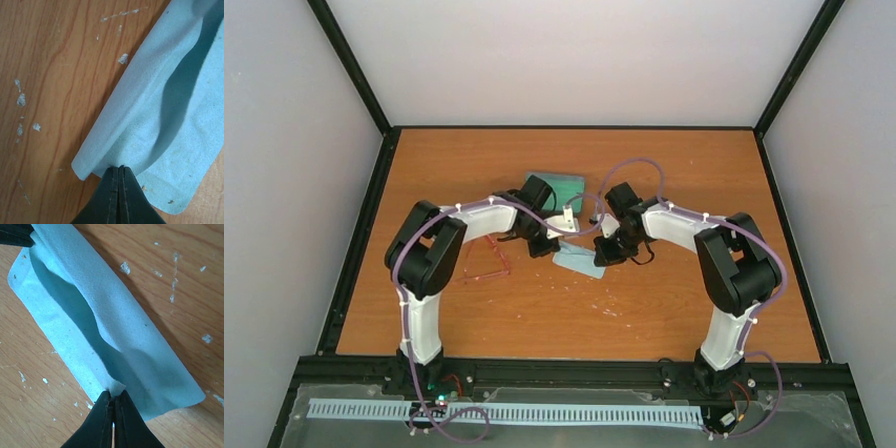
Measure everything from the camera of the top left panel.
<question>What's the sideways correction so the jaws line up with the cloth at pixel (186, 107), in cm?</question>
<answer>right by 3.5 cm</answer>
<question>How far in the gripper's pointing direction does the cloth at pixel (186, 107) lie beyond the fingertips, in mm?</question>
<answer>14 mm</answer>
